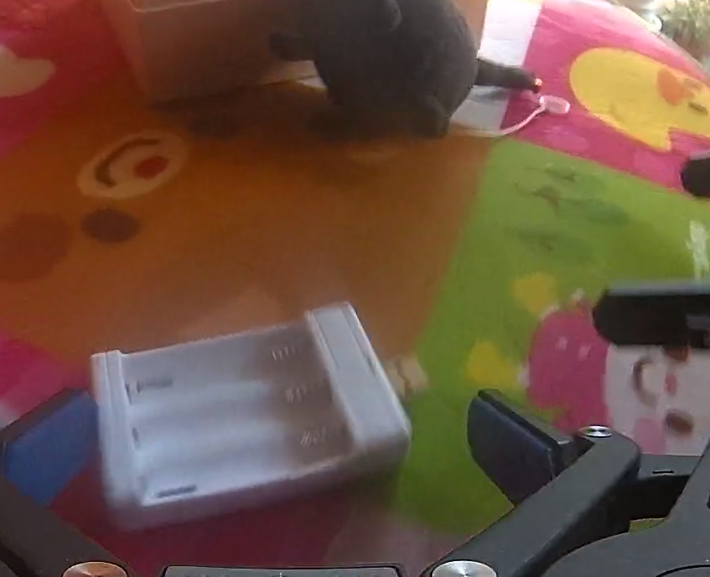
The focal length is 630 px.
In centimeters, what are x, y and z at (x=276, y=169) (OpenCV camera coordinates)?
(-3.2, -4.8, 25.1)

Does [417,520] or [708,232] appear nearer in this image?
[417,520]

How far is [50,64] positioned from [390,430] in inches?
11.58

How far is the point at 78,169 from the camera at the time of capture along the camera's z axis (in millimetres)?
242

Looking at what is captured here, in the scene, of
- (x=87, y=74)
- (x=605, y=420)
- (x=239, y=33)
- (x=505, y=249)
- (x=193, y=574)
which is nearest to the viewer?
(x=193, y=574)

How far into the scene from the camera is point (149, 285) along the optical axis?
200 mm

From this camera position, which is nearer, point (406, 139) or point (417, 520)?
point (417, 520)

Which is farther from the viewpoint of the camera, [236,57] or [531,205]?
[236,57]

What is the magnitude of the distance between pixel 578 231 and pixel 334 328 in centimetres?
12.3

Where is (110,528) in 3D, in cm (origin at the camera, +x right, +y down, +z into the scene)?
(-5.6, 5.8, 13.3)

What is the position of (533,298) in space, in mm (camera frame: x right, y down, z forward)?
(62, 4, 211)

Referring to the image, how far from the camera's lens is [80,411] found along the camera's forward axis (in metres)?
0.124

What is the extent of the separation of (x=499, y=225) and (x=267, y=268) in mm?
91

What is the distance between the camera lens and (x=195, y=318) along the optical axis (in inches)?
7.59

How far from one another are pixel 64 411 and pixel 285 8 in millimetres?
224

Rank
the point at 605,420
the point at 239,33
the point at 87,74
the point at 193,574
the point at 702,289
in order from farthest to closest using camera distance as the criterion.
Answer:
the point at 87,74 → the point at 239,33 → the point at 605,420 → the point at 702,289 → the point at 193,574

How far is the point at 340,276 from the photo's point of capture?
212mm

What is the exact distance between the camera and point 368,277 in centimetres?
21.2

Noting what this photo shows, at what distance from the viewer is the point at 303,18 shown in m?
0.249

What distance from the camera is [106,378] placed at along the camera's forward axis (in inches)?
5.67

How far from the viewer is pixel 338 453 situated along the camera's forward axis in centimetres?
14.4

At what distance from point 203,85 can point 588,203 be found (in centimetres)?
18.5

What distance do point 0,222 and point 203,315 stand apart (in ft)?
0.323
